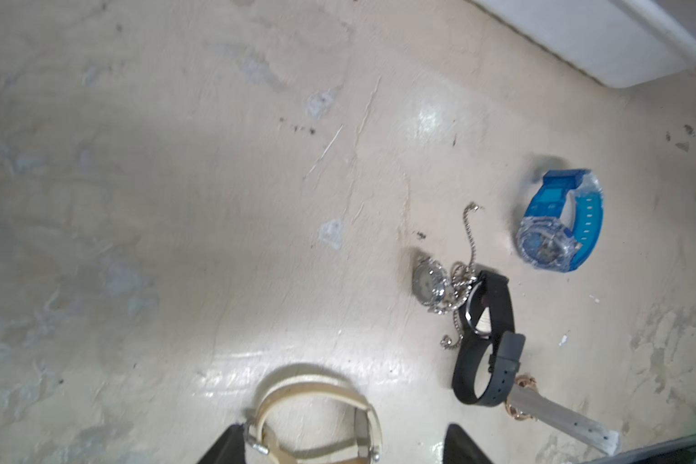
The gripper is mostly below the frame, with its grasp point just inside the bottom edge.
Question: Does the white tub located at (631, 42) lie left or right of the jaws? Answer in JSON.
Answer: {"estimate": "right"}

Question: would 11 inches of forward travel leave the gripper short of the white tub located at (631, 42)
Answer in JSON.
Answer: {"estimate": false}

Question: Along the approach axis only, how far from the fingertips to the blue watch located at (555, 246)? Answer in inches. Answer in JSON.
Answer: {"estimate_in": 5.1}

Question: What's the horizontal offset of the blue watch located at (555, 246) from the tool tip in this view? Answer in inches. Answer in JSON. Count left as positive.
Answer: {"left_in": -5.7}

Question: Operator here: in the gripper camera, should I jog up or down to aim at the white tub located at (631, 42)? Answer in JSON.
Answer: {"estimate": "up"}

